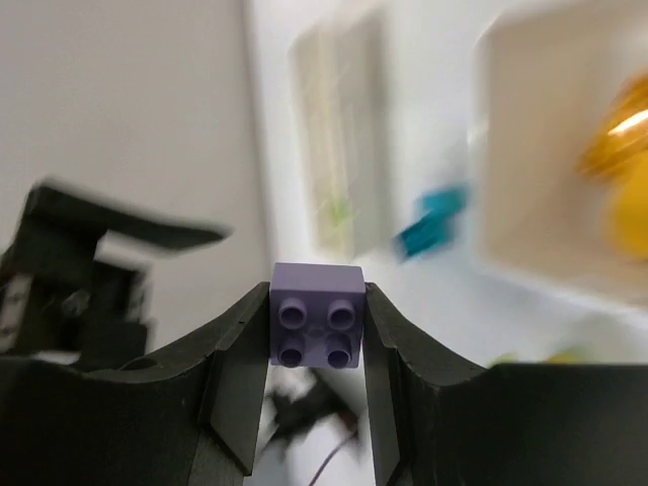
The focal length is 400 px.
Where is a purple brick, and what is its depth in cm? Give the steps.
Location: (316, 329)
Opposite edges: (315, 367), (318, 264)
Size in the image = sqrt((318 - 315)**2 + (367 - 264)**2) = 103 px
Actual size ~ 3.6 cm
Distance from the camera = focal length * actual size / size in the image = 400 * 3.6 / 103 = 14.0 cm
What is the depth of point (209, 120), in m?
0.79
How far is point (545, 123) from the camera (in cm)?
25.9
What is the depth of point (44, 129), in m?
0.66
